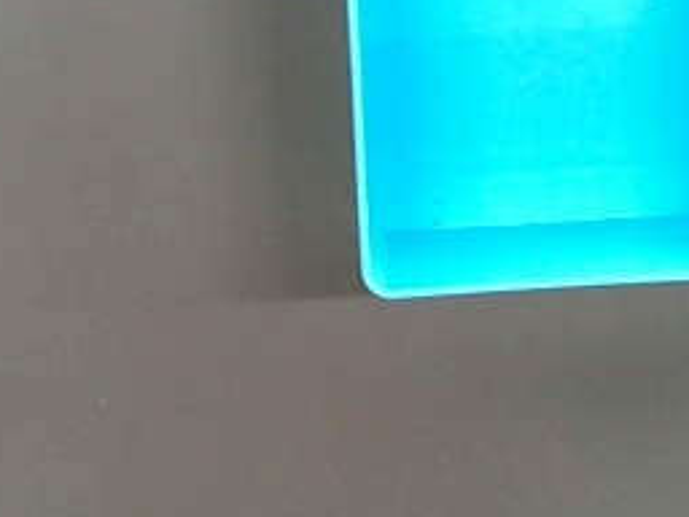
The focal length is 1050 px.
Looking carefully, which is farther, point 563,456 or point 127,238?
point 563,456

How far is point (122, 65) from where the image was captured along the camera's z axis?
1.965ft

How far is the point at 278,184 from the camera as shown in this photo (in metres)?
0.621

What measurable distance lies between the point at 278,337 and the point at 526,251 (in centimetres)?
16.1

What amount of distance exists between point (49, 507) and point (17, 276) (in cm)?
15.5

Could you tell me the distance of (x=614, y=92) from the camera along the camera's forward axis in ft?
2.025

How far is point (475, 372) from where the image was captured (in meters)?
0.656

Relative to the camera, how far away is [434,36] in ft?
1.983

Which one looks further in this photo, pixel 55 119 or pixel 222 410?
pixel 222 410

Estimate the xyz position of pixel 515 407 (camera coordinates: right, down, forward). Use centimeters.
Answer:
(10.2, 9.1, 66.3)

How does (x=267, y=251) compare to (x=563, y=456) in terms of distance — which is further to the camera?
(x=563, y=456)

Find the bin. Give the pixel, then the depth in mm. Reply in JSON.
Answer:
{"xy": [609, 262], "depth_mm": 551}

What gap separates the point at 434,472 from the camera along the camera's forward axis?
672mm

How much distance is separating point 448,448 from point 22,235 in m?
0.294

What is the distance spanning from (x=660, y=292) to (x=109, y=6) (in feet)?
1.210

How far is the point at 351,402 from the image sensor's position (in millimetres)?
658

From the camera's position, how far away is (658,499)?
0.682 m

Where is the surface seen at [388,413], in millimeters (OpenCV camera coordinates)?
(25, 95, 661)
